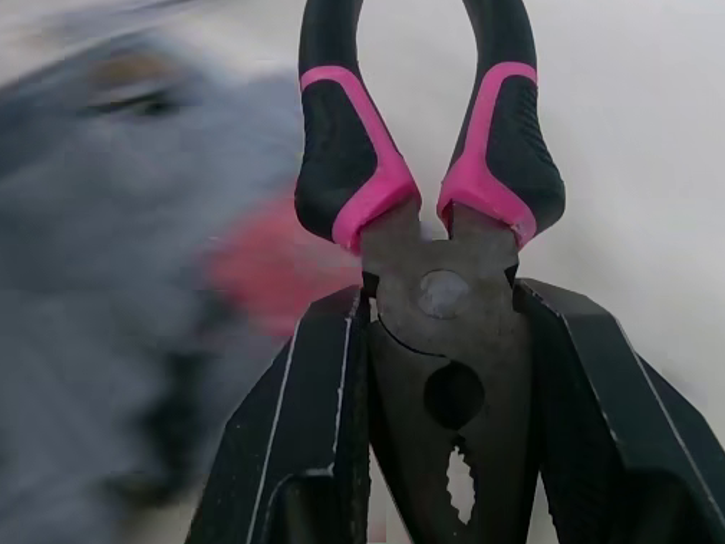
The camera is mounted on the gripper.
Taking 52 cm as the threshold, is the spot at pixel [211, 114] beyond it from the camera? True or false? false
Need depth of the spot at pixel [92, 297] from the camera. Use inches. 7.6
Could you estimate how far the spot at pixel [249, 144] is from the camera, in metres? 0.237
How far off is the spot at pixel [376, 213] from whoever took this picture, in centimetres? 9.1
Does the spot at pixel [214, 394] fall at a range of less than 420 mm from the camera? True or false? true
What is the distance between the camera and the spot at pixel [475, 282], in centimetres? 8.5
